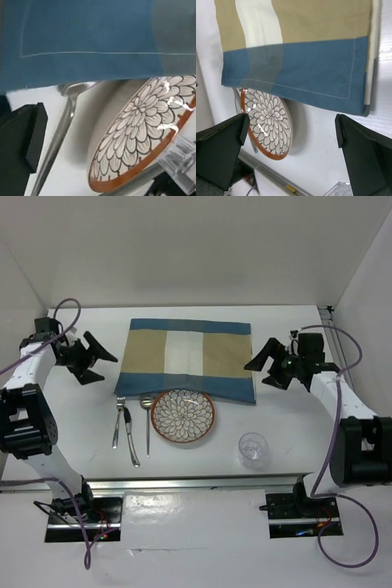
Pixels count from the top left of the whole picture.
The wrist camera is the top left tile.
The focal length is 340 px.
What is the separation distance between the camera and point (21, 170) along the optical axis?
13.7 centimetres

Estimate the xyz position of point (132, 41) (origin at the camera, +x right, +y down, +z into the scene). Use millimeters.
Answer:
(31, -51, 296)

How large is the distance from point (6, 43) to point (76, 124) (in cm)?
15.6

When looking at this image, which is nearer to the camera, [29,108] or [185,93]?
[29,108]

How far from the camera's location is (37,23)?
0.709ft

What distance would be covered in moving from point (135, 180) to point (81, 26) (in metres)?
0.457

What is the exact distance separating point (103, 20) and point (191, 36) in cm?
13.2

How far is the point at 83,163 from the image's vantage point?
42.0 centimetres

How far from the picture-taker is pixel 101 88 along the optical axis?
1.088 feet

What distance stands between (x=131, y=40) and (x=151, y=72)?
35mm

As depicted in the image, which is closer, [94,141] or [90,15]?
[90,15]

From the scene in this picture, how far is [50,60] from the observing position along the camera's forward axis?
0.239m

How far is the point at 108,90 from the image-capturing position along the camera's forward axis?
1.128ft

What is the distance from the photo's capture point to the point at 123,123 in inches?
15.76

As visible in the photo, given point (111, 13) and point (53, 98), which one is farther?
point (53, 98)

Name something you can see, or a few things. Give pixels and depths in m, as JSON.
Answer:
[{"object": "placemat", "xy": [114, 7], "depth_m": 0.260}]

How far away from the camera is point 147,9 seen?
29.2 centimetres

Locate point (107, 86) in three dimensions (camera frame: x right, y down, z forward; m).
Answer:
(0.010, -0.012, 0.336)
